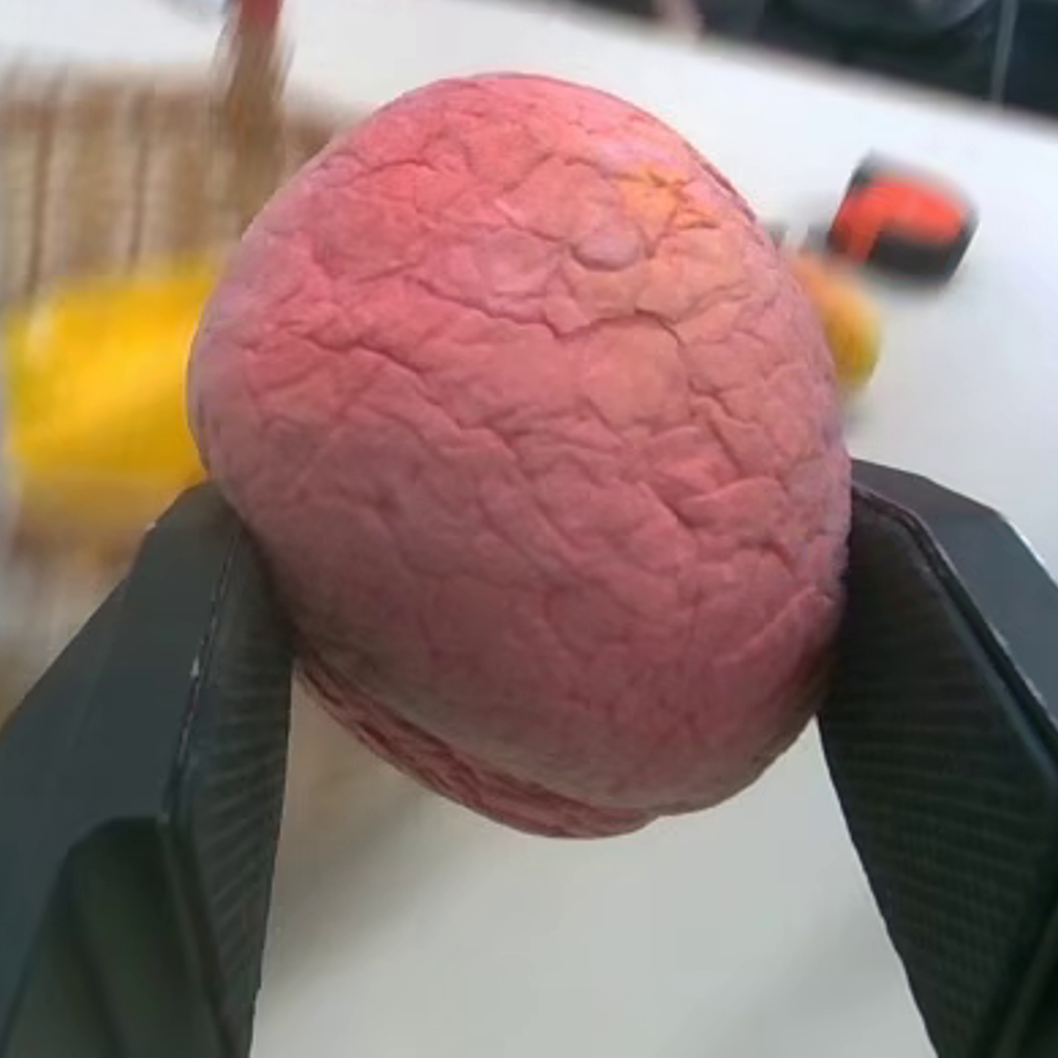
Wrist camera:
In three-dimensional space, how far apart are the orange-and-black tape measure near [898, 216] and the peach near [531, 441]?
approx 49.6 centimetres
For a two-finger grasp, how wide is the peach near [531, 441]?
Best guess: 4.6 centimetres.
